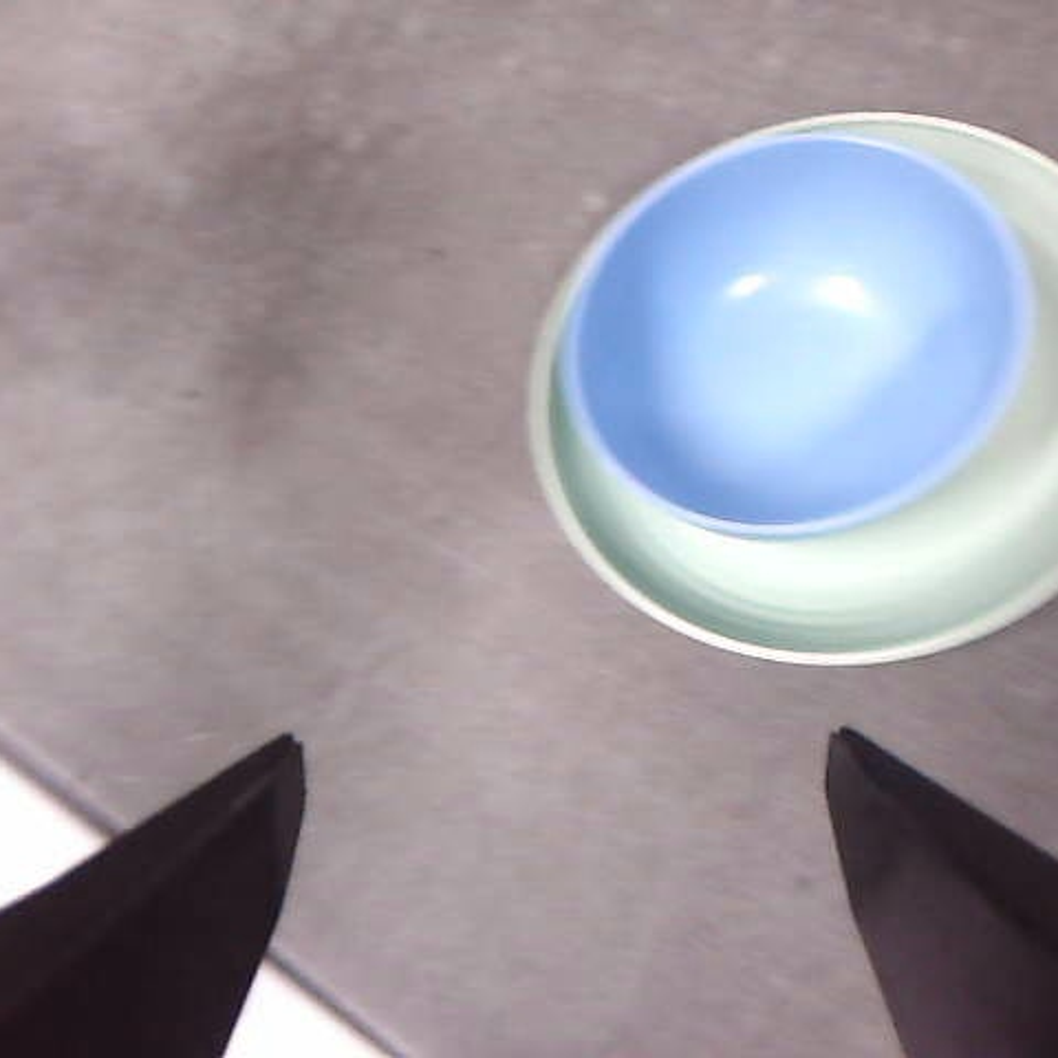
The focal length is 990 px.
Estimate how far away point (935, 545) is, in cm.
32.3
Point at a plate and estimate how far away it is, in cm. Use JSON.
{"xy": [915, 583], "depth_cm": 31.9}
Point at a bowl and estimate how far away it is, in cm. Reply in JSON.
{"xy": [799, 320], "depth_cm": 36.9}
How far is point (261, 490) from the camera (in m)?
0.401
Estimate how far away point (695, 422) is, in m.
0.356
